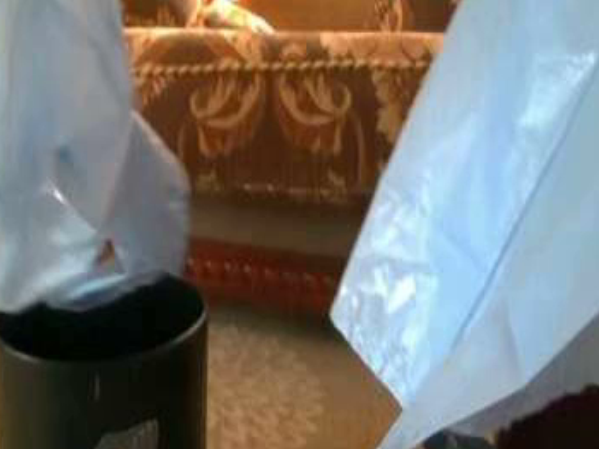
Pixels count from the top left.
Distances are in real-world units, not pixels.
1. Q: distance between the spot at pixel <295, 371> and the spot at pixel <262, 239>?
That's roughly 203 millimeters.
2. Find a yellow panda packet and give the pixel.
I can't answer that: there isn't a yellow panda packet in the photo.
3. Give the 3D distance separating the spot at pixel <238, 5> and the bin at <100, 400>.
Around 1419 millimeters.
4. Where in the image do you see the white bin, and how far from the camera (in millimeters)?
This image doesn't seem to have a white bin in it.
